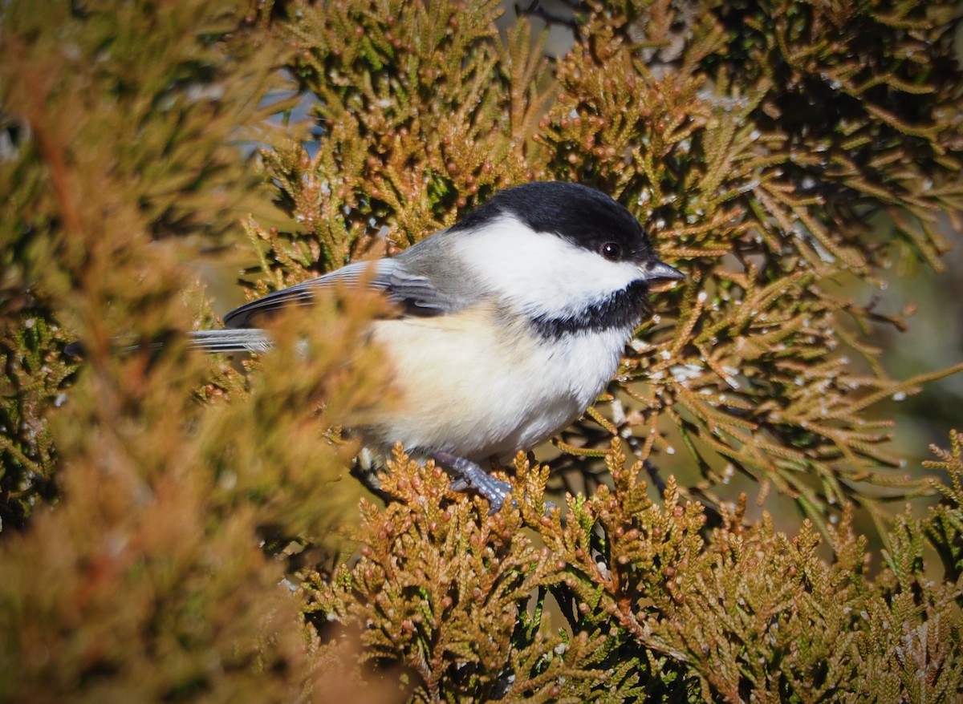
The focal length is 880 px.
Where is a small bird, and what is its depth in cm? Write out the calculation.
Pixel: (493, 324)
Edge pixels: (201, 347), (655, 259)
Size in the image = √((655 - 201)² + (347 - 259)²) = 462 px
Real size ≈ 9.7 cm
Depth = focal length × real size / size in the image = 880 × 9.7 / 462 = 18.5 cm
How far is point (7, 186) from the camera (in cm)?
11.3
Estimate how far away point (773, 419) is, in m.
0.194
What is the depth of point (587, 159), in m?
0.192
